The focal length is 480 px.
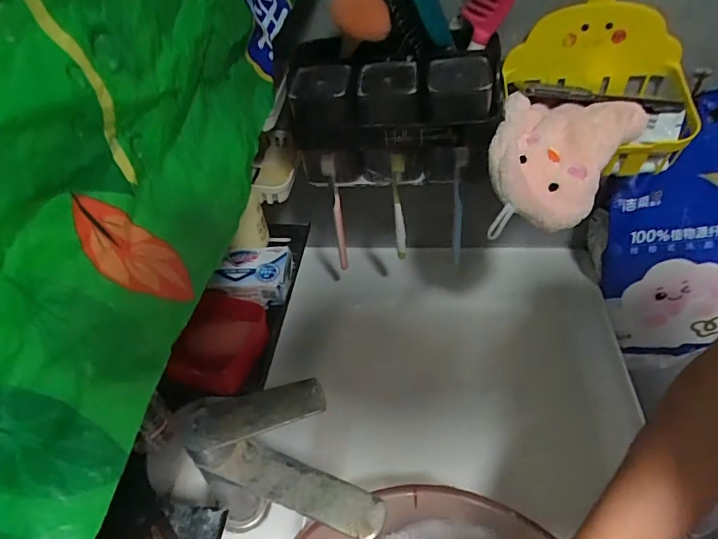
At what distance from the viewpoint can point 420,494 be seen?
0.54 m

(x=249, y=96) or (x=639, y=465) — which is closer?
(x=249, y=96)

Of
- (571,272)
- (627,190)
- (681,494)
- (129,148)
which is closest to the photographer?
(129,148)

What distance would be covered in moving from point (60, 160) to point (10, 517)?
0.09 metres

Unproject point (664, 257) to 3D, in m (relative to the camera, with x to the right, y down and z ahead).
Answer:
(0.410, -0.016, 0.639)

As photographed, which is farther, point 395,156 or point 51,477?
point 395,156

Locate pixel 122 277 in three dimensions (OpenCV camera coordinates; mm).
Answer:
(-78, 3, 157)

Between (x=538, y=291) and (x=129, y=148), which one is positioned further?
(x=538, y=291)

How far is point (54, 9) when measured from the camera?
0.13 meters

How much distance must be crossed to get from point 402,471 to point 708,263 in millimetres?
494

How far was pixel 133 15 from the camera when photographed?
0.16 meters

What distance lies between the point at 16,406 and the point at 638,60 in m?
0.66

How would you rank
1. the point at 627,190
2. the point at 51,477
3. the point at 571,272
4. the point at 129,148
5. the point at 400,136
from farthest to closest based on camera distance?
1. the point at 571,272
2. the point at 627,190
3. the point at 400,136
4. the point at 129,148
5. the point at 51,477

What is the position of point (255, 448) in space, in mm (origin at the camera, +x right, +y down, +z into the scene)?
(-88, 151, 403)

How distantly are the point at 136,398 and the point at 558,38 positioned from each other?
0.60m

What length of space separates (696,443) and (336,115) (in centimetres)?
43.2

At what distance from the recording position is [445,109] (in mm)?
479

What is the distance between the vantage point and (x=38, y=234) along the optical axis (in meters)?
0.13

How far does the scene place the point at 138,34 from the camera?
16.5cm

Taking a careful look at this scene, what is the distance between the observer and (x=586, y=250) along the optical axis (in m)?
0.66

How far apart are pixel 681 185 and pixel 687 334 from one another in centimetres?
23.8

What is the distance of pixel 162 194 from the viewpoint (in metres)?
0.18

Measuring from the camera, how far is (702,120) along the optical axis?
0.58 meters
